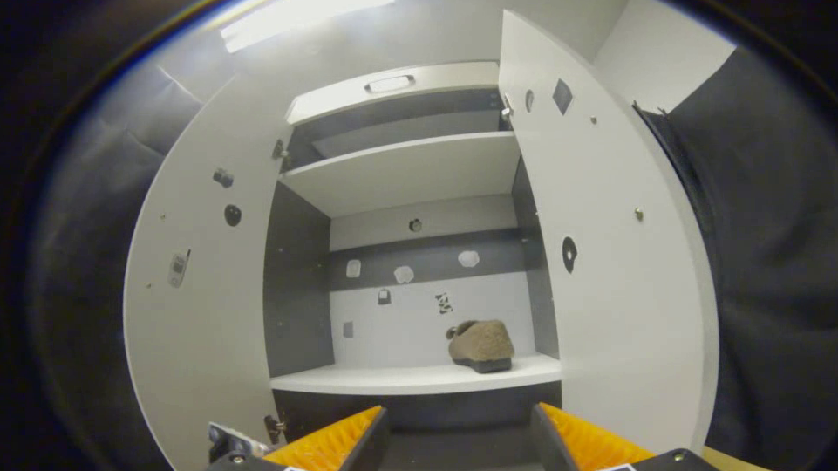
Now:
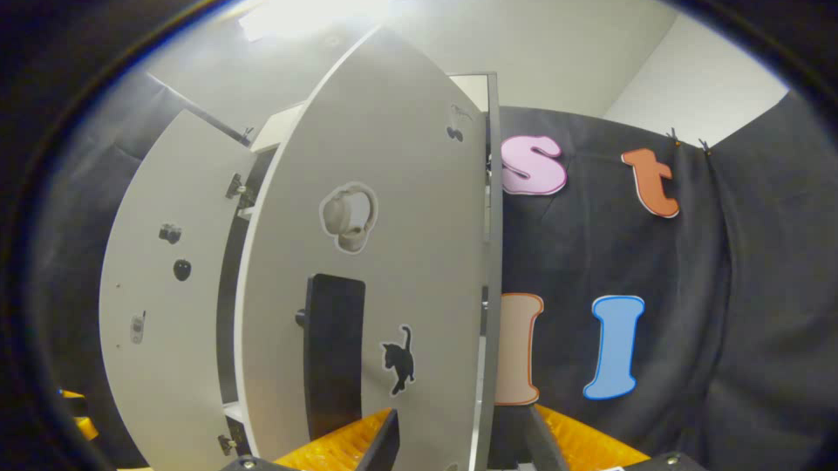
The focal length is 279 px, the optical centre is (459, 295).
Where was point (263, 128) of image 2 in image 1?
[296, 105]
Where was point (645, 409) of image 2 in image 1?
hidden
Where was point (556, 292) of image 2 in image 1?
hidden
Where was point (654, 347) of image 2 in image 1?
hidden
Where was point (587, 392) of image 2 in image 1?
hidden
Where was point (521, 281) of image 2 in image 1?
hidden
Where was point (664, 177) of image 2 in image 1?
hidden
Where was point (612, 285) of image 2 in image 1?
hidden
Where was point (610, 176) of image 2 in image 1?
hidden
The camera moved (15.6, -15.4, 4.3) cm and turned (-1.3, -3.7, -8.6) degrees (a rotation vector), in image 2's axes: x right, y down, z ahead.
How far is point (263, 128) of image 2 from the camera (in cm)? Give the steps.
Same point in image 1: (296, 105)
Lens distortion: too large to triangulate
Depth by eye ≈ 40.7 cm
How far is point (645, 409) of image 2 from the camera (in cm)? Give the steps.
Same point in image 1: hidden, so can't triangulate
Depth by eye ≈ 60.7 cm
